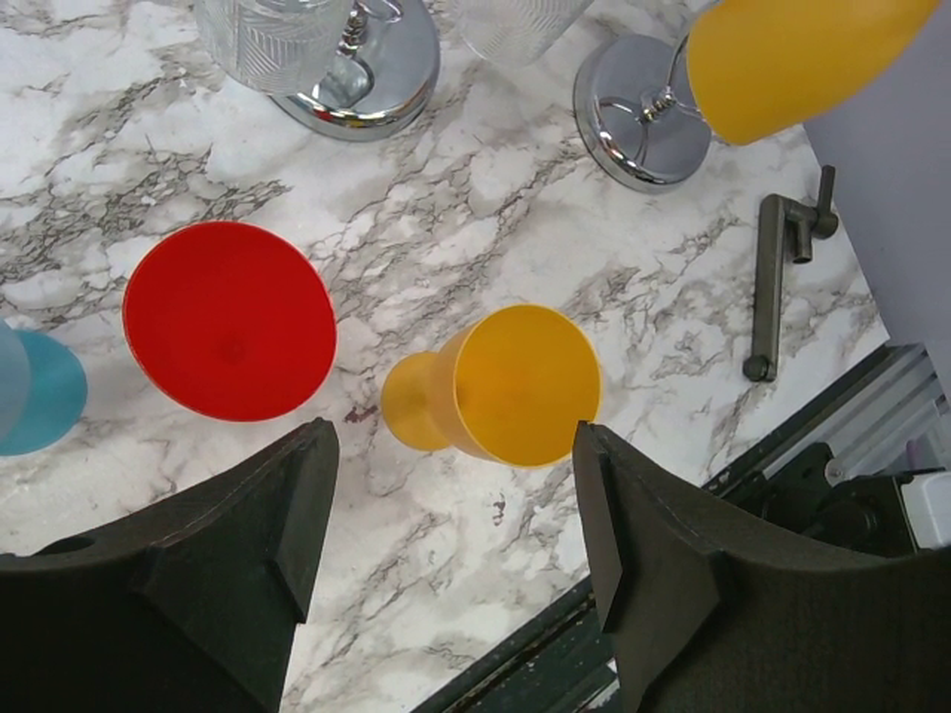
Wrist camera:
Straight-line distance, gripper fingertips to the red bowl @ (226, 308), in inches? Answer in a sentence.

The fingertips are 5.9 inches from the red bowl.

